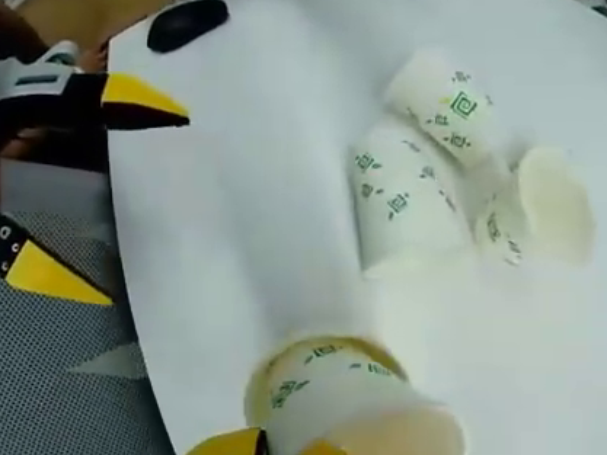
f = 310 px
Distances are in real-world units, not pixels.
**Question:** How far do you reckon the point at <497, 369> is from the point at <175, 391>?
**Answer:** 25.7cm

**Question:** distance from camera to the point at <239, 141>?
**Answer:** 24.5cm

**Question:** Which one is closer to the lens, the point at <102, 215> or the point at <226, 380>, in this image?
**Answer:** the point at <226, 380>

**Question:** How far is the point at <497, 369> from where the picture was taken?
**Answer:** 18.6cm

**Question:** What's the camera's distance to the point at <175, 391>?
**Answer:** 19.7cm

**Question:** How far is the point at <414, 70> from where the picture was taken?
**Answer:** 18.4cm

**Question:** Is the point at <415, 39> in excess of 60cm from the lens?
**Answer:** no

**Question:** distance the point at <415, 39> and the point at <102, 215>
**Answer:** 36.0cm

